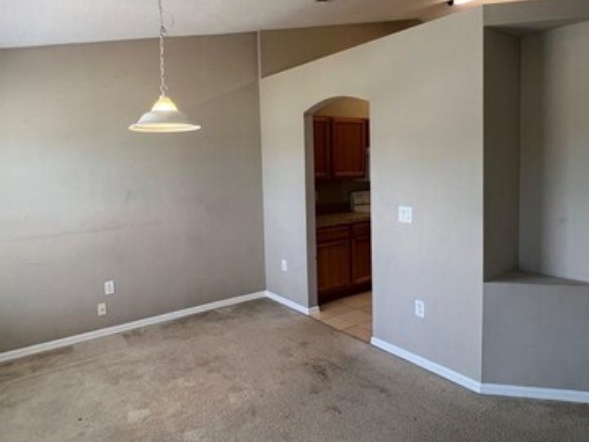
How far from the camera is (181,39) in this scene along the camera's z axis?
14.8 ft

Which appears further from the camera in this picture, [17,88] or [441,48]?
[17,88]

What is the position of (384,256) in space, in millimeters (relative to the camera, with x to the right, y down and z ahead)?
(744, 283, 3878)

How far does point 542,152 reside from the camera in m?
3.20

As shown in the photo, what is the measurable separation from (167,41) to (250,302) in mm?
2941

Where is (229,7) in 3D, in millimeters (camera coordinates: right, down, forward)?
(-556, -1813, 3690)

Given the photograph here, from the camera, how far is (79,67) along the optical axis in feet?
13.1

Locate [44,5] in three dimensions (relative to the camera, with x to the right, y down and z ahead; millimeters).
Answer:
(-1720, -1489, 2951)

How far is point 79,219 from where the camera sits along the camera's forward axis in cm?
415

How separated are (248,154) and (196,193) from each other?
752 mm

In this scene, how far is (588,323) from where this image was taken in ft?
9.96

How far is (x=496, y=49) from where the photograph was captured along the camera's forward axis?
9.87ft

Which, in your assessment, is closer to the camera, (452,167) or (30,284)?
(452,167)

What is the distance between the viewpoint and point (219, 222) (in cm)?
495

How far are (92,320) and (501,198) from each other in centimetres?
370

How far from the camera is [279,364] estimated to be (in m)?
3.72

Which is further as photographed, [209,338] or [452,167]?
[209,338]

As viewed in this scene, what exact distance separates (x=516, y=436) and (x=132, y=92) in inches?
160

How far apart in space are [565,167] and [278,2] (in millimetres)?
2552

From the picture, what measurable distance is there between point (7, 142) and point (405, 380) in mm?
3782

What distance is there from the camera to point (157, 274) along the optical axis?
4.63 meters
